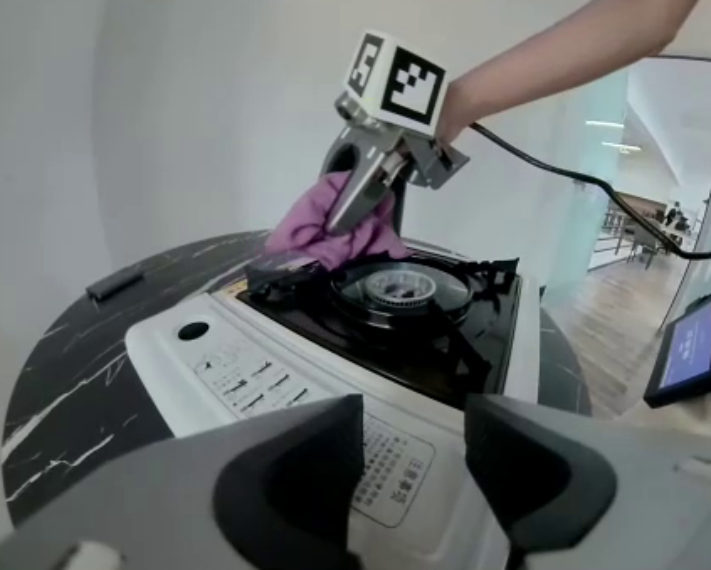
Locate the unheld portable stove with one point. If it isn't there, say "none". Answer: column 271, row 365
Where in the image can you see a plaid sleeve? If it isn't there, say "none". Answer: none
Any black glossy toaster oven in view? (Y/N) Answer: N
